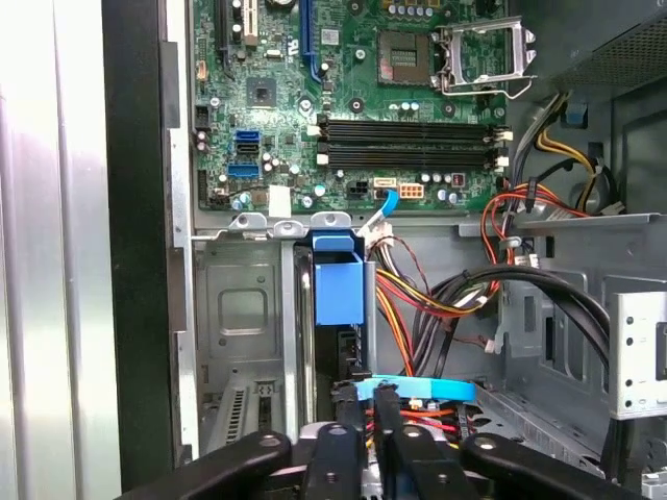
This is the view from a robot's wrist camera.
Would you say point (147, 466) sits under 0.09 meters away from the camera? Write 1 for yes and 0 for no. 0
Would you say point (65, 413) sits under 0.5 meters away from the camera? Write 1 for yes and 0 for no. 1
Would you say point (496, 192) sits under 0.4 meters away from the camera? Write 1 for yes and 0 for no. 1
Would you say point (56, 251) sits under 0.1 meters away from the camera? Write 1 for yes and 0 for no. 0
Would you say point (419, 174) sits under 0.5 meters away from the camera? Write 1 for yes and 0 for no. 1
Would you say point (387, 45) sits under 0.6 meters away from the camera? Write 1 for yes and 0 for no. 1
